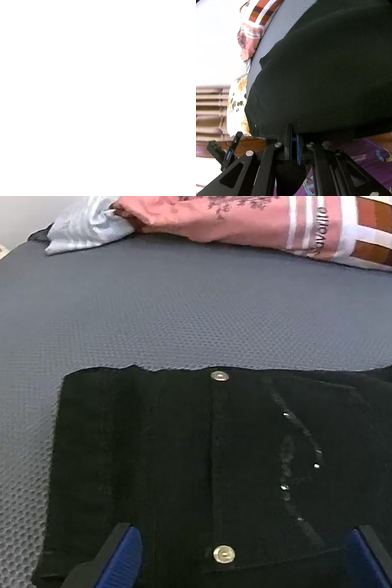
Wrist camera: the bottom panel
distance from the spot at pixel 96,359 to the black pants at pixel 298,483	217 millimeters
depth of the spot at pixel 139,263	482 millimeters
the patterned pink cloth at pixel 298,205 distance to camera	445 millimeters
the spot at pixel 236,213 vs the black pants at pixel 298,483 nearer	the black pants at pixel 298,483
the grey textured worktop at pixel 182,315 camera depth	375 millimeters
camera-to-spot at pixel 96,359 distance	324 millimeters
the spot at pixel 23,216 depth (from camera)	637 millimeters
